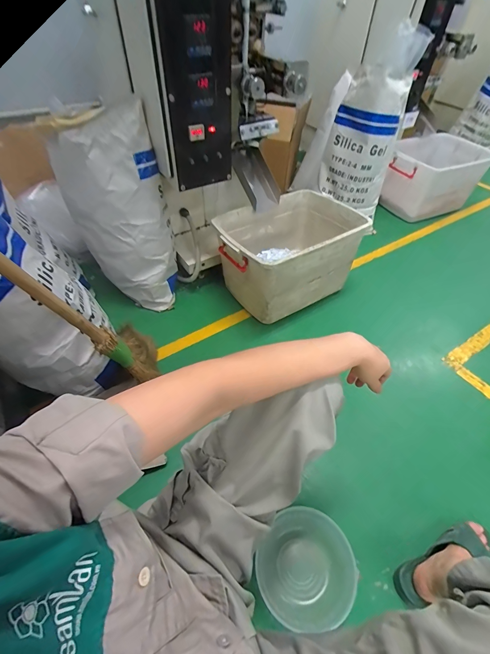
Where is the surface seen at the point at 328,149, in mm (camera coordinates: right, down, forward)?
(452, -960, 1656)

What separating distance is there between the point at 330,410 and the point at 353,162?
5.034 ft

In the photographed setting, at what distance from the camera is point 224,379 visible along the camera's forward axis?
332 millimetres

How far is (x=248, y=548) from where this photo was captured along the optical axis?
448 mm

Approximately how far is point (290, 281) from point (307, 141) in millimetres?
1964

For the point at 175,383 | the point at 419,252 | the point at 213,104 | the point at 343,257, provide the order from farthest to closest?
the point at 419,252
the point at 343,257
the point at 213,104
the point at 175,383

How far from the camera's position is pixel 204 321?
4.519 ft

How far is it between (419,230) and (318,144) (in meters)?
0.88

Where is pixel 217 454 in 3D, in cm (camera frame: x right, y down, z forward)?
(-3.9, 18.2, 43.6)

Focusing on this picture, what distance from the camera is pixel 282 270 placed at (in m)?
1.03

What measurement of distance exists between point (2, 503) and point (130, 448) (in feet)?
0.29

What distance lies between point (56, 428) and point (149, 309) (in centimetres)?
109.0

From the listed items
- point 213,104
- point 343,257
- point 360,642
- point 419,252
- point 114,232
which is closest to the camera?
point 360,642

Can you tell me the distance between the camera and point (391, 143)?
5.156ft

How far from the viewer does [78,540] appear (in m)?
0.24

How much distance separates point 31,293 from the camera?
0.63 m

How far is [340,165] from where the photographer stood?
1614 millimetres

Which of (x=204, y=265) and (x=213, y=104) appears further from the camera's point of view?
(x=204, y=265)

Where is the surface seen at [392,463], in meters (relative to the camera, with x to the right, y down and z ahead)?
(0.467, 0.429, 0.962)

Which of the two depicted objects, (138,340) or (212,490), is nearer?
(212,490)

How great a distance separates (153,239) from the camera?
1.16 meters

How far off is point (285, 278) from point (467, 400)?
2.546ft

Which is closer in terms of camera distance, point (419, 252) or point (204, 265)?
point (204, 265)
